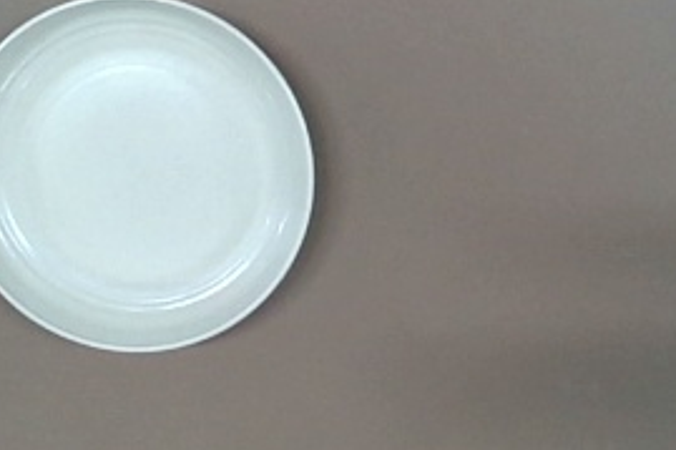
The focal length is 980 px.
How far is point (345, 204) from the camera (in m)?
0.560
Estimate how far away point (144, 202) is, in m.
0.556
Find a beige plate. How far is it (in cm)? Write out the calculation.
Position in the image: (131, 172)
Opposite edges: (1, 43), (261, 302)
Size in the image = √((261 − 1)² + (302 − 43)²) = 367 px
Physical size ≈ 20.1 cm
Depth = focal length × physical size / size in the image = 980 × 20.1 / 367 = 53.7 cm
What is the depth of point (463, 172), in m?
0.556
